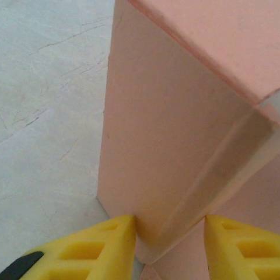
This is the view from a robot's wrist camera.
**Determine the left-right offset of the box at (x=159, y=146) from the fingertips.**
Left 0.3 cm

